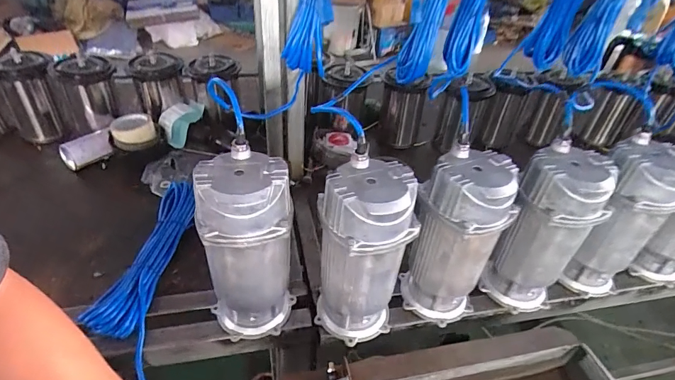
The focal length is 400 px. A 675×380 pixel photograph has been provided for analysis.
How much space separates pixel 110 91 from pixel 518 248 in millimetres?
1053

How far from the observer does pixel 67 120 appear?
1.046 meters

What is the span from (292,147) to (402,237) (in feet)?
1.796

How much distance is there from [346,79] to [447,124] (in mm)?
334

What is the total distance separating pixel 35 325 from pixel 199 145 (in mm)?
747

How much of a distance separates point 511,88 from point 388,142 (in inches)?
14.58

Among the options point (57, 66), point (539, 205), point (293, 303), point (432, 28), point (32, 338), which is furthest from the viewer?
point (57, 66)

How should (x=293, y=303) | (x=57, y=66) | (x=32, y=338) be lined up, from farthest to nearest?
(x=57, y=66) > (x=293, y=303) > (x=32, y=338)

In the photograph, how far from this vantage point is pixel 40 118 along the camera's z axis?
1042 mm

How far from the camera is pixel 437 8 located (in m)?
0.763

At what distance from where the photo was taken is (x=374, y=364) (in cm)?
65.5

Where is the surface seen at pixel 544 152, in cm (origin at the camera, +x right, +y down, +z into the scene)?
(33.5, -6.0, 63.9)

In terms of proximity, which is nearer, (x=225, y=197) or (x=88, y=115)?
(x=225, y=197)

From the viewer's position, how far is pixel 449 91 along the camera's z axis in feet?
3.594

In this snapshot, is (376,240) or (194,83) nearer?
(376,240)

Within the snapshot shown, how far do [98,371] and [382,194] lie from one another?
359mm

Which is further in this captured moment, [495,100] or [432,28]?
[495,100]

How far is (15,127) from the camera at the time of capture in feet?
3.447

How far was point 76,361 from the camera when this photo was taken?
0.363 m

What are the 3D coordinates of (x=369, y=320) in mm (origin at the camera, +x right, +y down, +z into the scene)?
(55, 223, 673)

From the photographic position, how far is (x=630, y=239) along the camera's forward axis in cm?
69.2

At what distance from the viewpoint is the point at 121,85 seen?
3.700 feet

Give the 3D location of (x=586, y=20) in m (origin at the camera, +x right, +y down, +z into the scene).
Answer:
(0.553, -0.377, 0.881)
